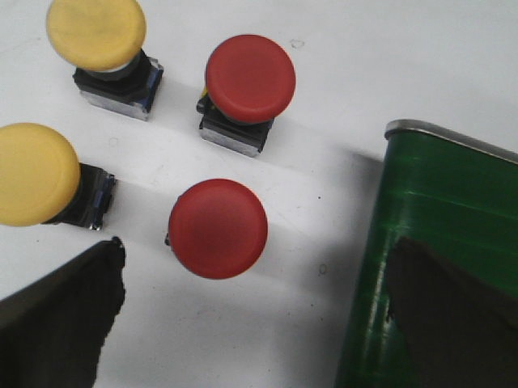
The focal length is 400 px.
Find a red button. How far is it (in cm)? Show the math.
Pixel: (251, 72)
Opposite edges: (205, 79), (295, 79)
Size in the image = 295 - 205 = 90 px
Real size ≈ 3.8 cm
Depth = focal length × real size / size in the image = 400 × 3.8 / 90 = 16.9 cm
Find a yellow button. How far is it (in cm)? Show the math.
Pixel: (40, 173)
Opposite edges: (40, 124), (40, 222)
Size in the image = 222 - 124 = 98 px
Real size ≈ 3.7 cm
Depth = focal length × real size / size in the image = 400 × 3.7 / 98 = 15.1 cm
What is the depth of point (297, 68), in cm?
25.2
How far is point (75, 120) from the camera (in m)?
0.23
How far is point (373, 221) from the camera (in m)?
0.18
